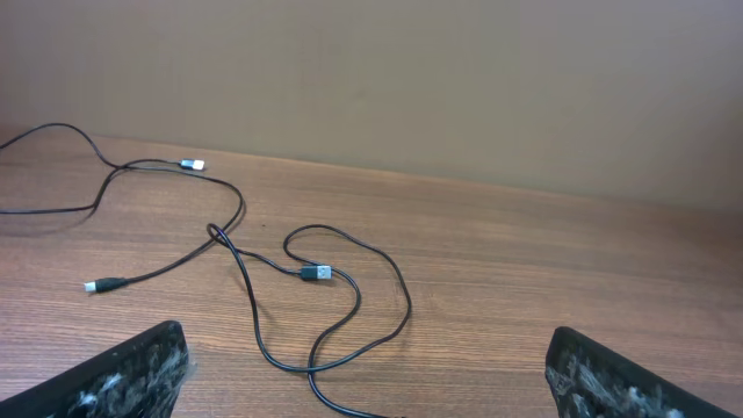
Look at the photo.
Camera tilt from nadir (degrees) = 61°
